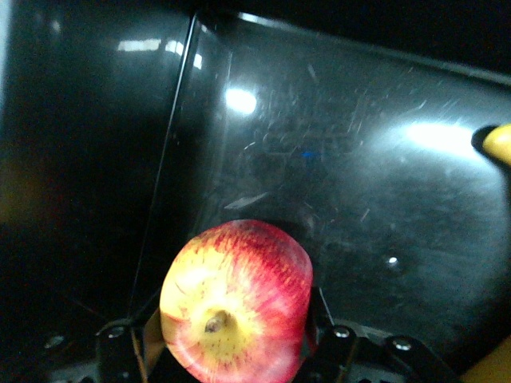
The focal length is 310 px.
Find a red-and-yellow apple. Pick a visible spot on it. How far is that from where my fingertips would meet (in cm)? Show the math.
Where the fingertips would meet: pixel (238, 311), depth ≈ 16.4 cm
Red-and-yellow apple: pixel (235, 300), depth ≈ 11.8 cm
Forward = object depth - fingertip depth = 11.8 - 16.4 = -4.6 cm
Right of the fingertips ≈ 0.2 cm
Down from the fingertips ≈ -2.2 cm
Total distance = √(forward² + right² + down²) = √((-4.6)² + 0.2² + (-2.2)²) = 5.1 cm
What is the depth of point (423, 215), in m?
0.168
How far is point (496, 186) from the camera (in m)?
0.159
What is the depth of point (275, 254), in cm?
12.8
